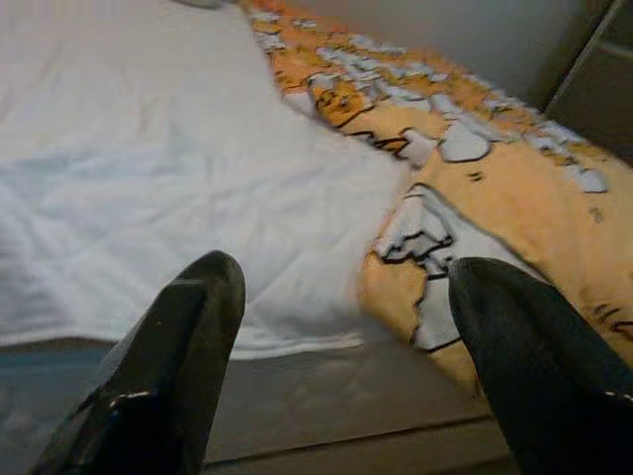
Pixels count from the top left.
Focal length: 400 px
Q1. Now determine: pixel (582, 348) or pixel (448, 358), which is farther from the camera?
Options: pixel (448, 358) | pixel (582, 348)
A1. pixel (448, 358)

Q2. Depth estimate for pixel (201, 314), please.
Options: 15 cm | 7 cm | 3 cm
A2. 7 cm

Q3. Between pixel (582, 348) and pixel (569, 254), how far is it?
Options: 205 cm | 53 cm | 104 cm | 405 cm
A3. 53 cm

